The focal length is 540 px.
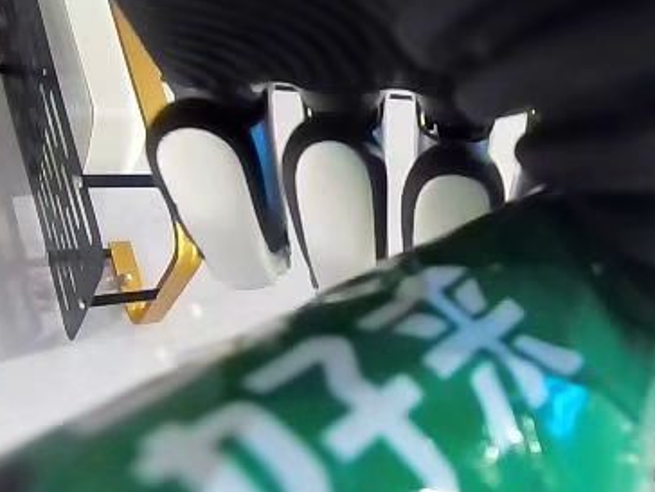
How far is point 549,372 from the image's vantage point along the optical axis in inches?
2.27

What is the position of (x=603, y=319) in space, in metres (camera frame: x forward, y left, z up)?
(0.064, -0.034, -0.009)

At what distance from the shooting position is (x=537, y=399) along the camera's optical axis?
0.183ft

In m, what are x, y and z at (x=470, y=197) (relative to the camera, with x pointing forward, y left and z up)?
(0.103, -0.027, 0.009)

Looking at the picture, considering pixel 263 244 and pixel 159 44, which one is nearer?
pixel 159 44

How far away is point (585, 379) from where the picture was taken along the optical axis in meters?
0.059

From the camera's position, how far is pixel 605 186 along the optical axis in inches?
2.43

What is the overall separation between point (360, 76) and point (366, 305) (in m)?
0.037

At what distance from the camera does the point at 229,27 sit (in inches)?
3.13

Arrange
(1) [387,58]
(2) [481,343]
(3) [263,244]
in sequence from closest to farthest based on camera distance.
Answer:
1. (2) [481,343]
2. (1) [387,58]
3. (3) [263,244]

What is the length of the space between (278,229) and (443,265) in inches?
2.01

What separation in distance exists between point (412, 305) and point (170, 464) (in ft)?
0.097

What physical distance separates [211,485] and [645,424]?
53mm

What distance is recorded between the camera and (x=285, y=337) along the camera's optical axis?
6.2 centimetres

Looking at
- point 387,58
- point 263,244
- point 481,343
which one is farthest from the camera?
point 263,244

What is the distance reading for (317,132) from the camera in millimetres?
100

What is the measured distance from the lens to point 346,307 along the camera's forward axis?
0.215 ft

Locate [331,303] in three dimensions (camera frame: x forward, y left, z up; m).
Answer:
(0.067, -0.001, -0.007)

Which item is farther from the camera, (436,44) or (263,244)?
(263,244)

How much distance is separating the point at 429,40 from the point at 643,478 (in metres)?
0.061

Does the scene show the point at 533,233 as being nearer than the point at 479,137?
Yes

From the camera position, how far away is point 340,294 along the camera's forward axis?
0.070m

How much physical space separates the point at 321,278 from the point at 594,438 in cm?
7.6
